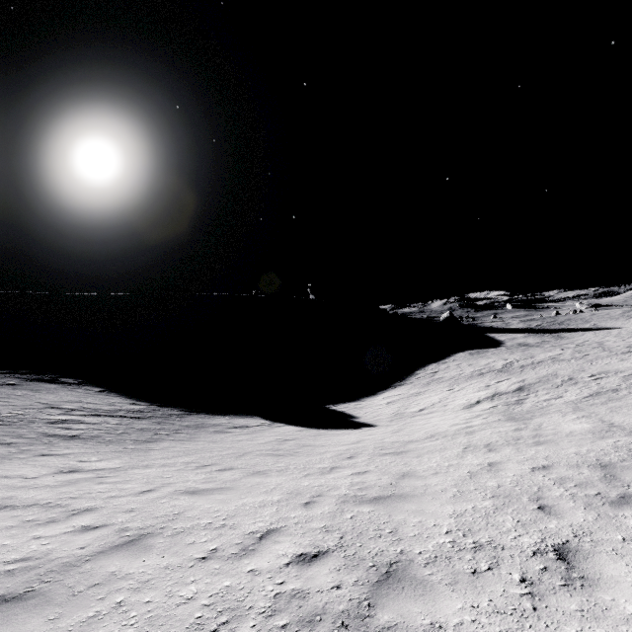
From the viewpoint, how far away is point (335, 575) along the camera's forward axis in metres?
3.97

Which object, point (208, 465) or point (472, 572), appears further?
point (208, 465)

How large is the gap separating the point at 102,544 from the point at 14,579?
3.45 feet

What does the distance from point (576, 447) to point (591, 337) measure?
4397cm

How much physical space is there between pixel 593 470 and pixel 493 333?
60.5 meters

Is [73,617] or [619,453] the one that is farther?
[619,453]

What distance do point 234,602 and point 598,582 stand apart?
4002 mm

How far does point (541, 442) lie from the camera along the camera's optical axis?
9078 millimetres

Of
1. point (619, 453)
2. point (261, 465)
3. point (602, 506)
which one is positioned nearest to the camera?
point (602, 506)

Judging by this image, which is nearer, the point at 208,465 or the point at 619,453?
the point at 619,453

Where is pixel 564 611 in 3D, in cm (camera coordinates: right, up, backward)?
(242, -288, -308)

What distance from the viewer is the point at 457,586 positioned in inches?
143

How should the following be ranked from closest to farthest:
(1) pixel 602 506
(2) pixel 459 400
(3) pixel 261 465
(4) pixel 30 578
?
(4) pixel 30 578, (1) pixel 602 506, (3) pixel 261 465, (2) pixel 459 400

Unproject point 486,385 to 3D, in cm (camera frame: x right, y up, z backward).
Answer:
(1215, -497, -2255)

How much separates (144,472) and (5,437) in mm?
8741

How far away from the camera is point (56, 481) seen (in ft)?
28.2

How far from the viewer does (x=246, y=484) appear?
802 centimetres

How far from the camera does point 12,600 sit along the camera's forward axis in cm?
378

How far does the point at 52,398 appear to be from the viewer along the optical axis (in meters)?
22.1

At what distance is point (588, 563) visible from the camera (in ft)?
12.3

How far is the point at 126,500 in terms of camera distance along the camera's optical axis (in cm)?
701

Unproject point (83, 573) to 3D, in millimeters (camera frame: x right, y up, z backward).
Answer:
(-3168, -3504, -4305)

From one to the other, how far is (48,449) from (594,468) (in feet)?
56.1
